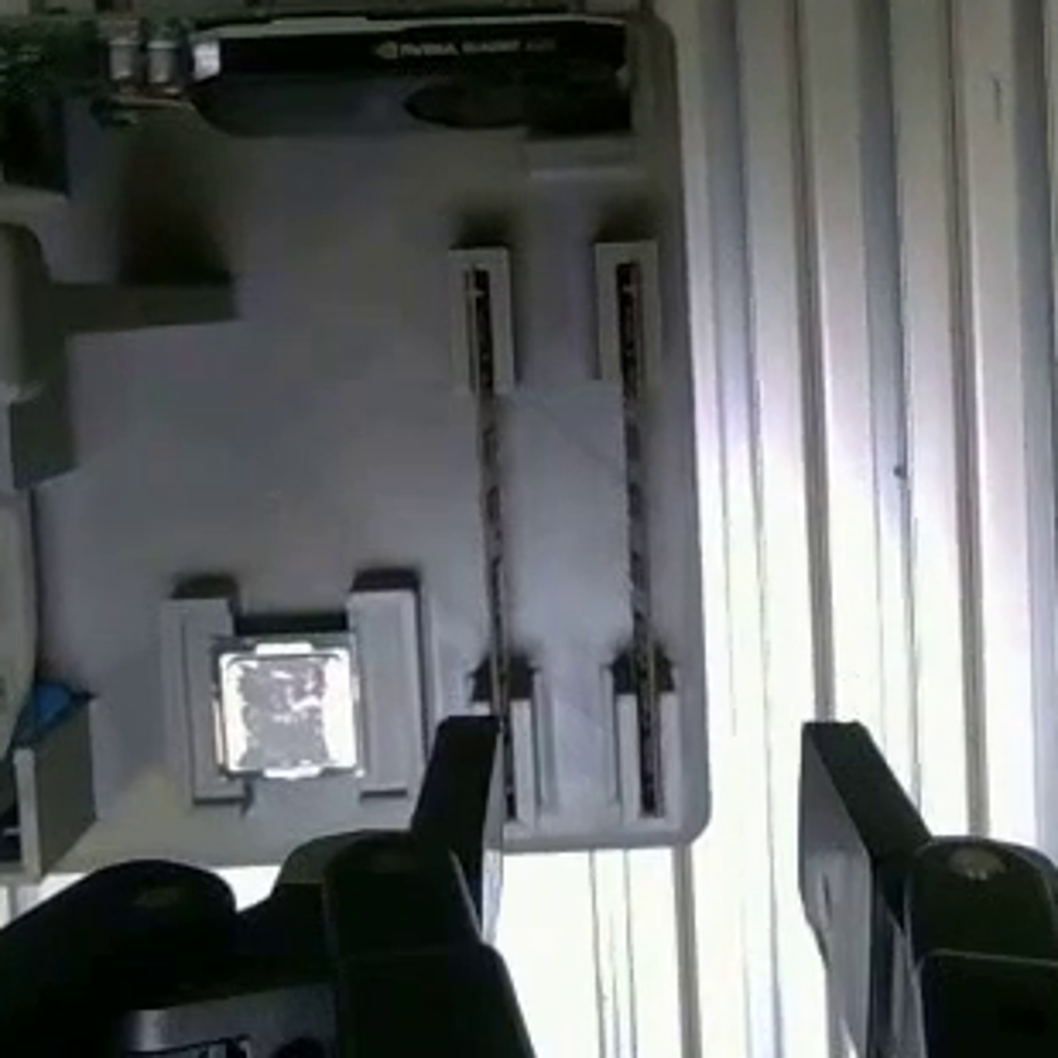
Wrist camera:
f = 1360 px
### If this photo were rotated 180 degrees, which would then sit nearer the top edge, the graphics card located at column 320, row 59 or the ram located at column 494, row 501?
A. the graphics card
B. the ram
B.

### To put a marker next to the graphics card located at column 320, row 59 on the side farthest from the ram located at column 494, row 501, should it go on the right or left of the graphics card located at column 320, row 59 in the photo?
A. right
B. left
B.

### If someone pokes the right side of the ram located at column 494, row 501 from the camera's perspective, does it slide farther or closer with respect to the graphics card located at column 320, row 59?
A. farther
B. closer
B.

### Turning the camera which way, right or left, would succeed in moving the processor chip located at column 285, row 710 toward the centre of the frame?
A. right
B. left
B.

